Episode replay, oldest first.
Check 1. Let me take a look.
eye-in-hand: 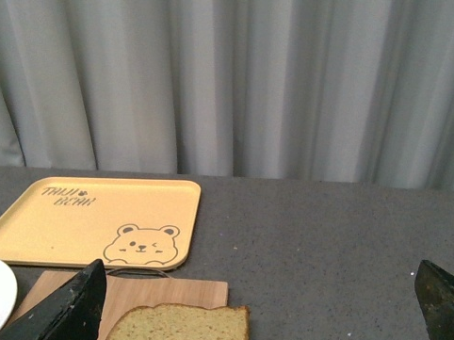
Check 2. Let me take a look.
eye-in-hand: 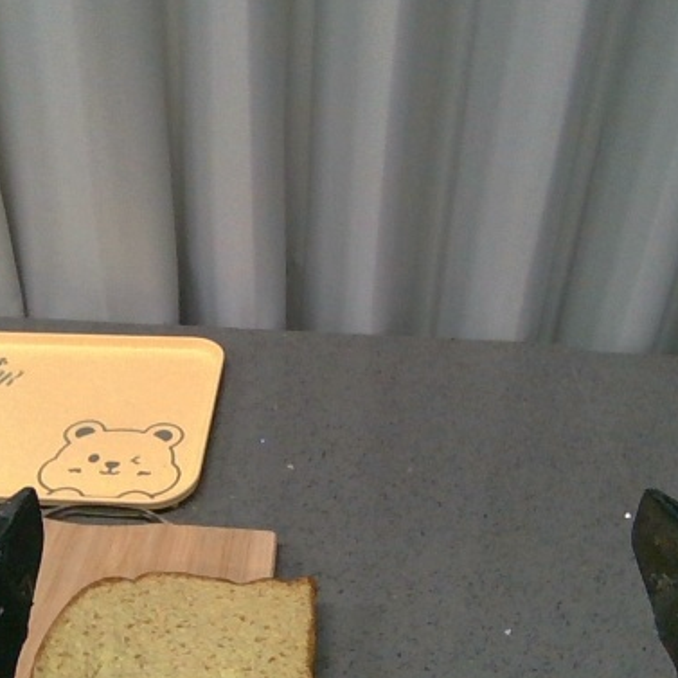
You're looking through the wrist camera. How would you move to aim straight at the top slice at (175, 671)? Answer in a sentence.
It needs 5.5 cm to the left and 25.7 cm down.
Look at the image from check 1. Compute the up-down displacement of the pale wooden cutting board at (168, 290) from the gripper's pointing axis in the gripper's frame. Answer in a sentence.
Shift 27.2 cm down to line up.
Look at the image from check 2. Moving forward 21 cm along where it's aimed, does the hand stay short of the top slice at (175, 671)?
No.
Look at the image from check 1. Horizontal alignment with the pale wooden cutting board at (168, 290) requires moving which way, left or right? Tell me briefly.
Left.
